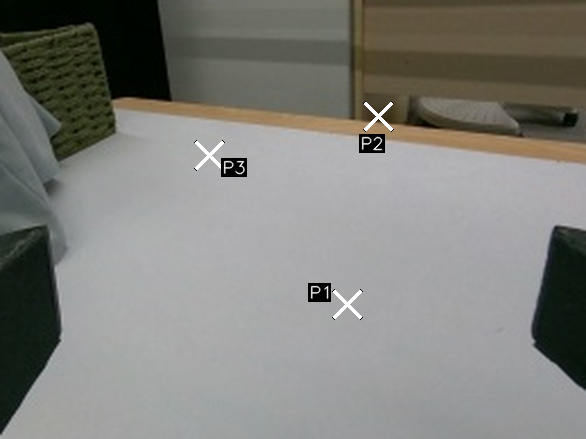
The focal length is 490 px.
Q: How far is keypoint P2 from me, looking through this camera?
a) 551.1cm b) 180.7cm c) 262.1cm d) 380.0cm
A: b)
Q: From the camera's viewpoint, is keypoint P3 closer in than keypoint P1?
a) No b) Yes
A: a)
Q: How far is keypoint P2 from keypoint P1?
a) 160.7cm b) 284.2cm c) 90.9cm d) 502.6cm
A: a)
